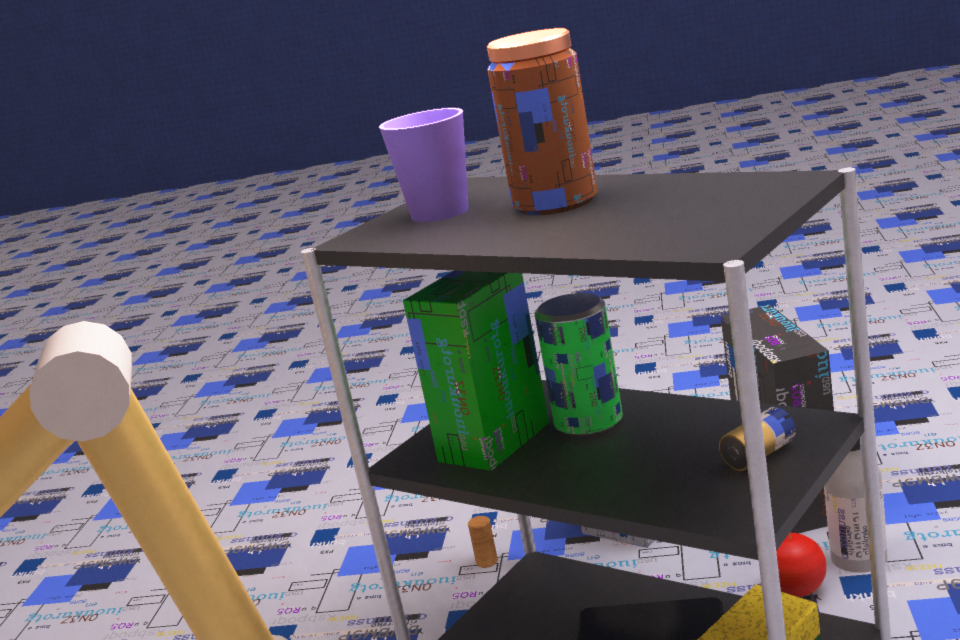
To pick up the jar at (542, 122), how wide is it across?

The true width of the jar at (542, 122) is 7.5 cm.

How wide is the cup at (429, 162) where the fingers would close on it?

For the cup at (429, 162), the width is 6.3 cm.

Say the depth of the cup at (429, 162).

Relative to the camera, the cup at (429, 162) sits at a depth of 101.4 cm.

